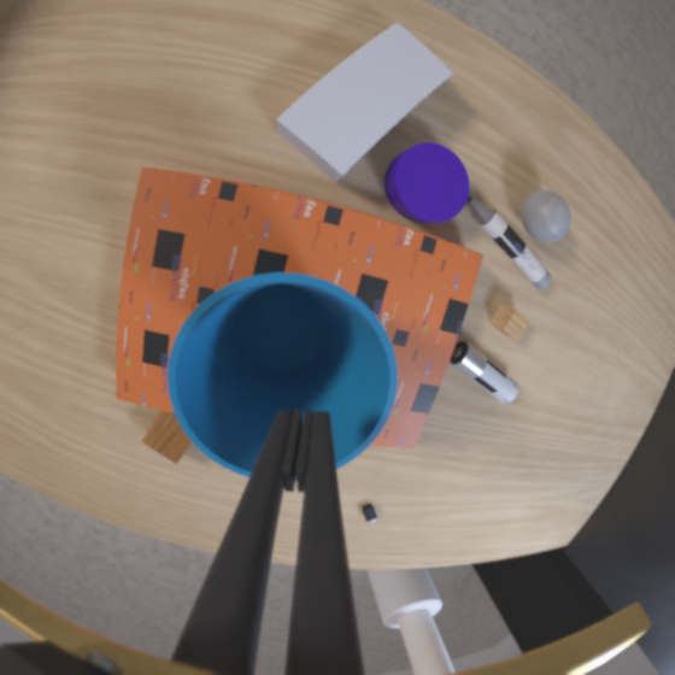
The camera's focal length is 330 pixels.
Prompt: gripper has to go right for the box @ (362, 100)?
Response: Yes.

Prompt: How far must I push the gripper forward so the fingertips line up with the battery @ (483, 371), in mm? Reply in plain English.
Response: Along where the gripper points, the separation between its tips and the battery @ (483, 371) is 122 mm.

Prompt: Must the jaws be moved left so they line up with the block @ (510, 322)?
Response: No.

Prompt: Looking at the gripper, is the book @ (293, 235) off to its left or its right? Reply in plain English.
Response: The lateral correction needed for the book @ (293, 235) is to the left.

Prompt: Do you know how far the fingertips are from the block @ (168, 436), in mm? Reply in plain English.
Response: The straight-line distance between the gripper tips and the block @ (168, 436) is 162 mm.

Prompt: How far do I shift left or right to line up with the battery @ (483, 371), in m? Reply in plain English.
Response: The side offset from the fingertips to the battery @ (483, 371) works out to 0.120 m right.

